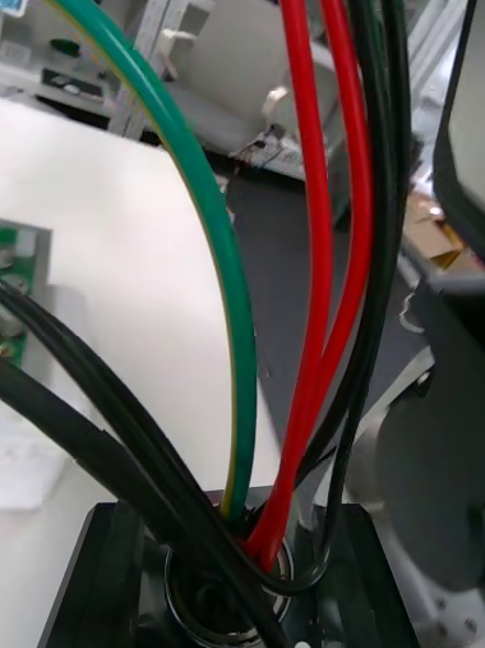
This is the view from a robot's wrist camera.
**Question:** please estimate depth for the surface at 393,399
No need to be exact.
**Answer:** around 35 centimeters

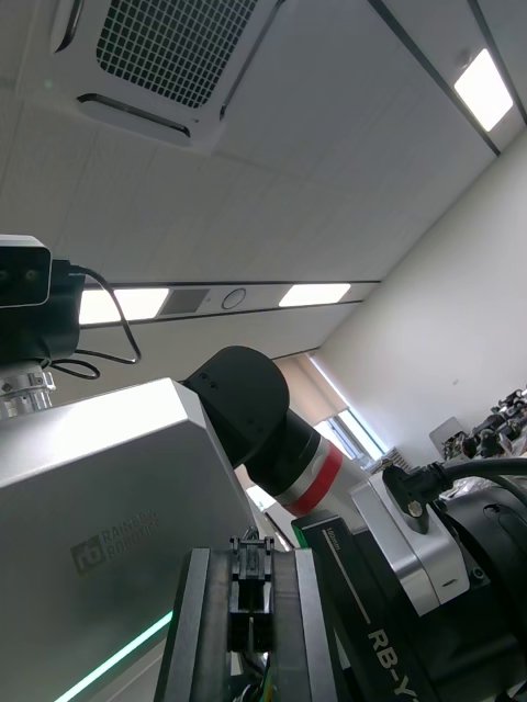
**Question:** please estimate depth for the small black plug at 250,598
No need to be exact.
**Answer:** around 9 centimeters

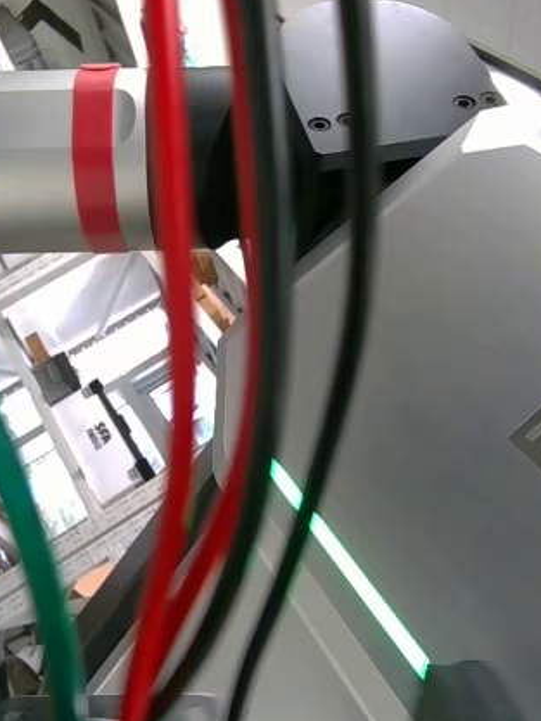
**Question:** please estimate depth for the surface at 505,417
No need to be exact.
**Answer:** around 15 centimeters

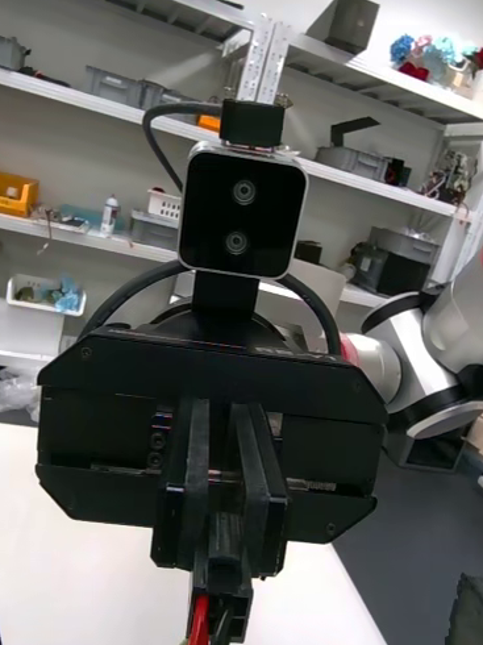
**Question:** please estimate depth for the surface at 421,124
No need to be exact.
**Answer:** around 309 centimeters

